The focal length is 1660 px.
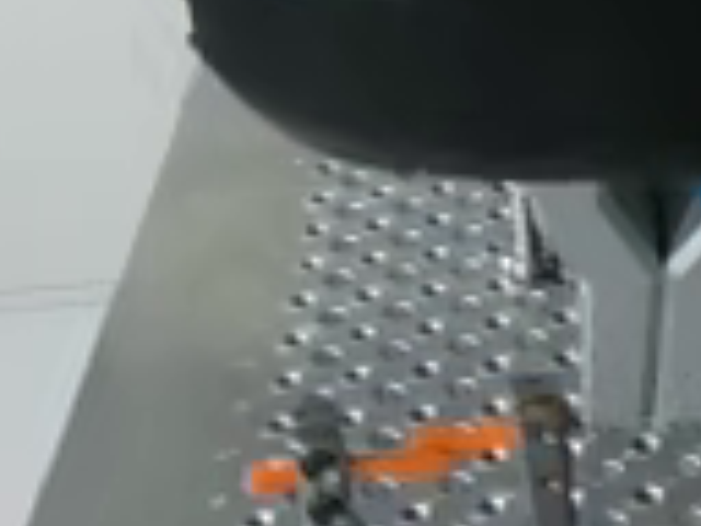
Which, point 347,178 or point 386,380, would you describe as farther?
point 347,178

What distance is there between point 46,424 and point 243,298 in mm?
1138

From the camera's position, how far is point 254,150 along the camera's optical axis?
598 millimetres

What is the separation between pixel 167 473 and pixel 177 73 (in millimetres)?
1198

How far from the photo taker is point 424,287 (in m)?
0.509

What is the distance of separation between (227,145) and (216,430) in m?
0.163

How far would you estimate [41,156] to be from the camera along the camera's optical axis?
1689 millimetres

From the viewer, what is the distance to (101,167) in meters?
1.693

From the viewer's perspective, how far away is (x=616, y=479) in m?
0.420

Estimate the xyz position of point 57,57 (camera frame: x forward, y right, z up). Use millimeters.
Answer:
(1623, -276, 195)

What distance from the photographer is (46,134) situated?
1.674 m

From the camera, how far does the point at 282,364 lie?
0.488 meters

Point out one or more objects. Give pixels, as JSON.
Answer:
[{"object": "orange clip", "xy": [413, 462]}]

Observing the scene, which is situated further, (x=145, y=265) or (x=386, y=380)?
(x=145, y=265)

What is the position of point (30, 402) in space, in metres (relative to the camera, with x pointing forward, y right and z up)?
(1.655, -0.309, -0.136)

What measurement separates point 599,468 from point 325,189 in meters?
0.178

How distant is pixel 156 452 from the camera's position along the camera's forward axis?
0.463 metres
